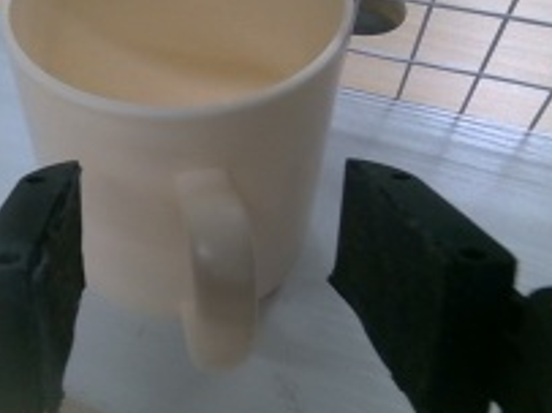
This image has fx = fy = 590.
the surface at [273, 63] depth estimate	18.3 centimeters.
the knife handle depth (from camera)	Not visible.
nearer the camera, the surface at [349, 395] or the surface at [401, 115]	The surface at [349, 395].
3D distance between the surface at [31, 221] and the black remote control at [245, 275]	No black remote control visible.
